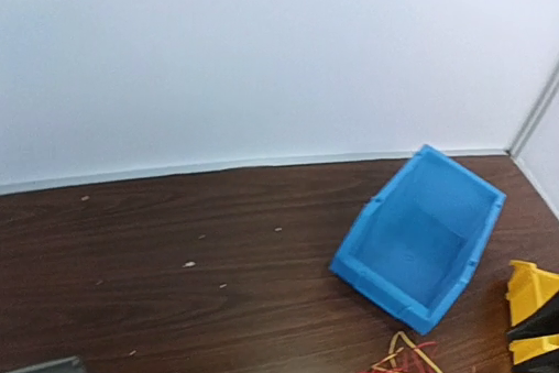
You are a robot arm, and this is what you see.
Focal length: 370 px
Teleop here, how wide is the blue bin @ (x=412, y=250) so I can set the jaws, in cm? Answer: 15.2
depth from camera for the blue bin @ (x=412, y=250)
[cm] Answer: 54.9
